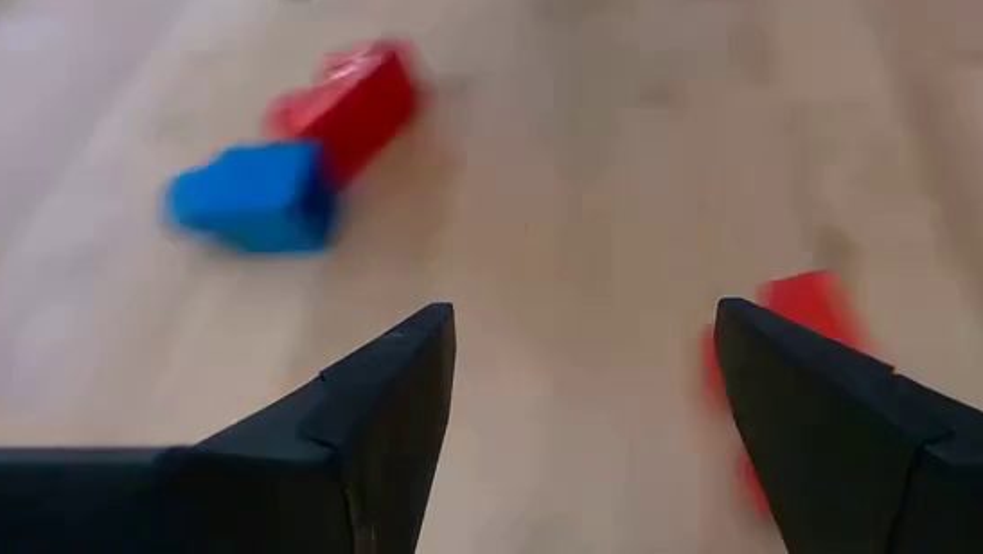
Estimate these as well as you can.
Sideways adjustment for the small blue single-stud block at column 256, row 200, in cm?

Estimate: 10.9 centimeters to the left.

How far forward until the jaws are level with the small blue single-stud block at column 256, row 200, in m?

Roughly 0.105 meters.

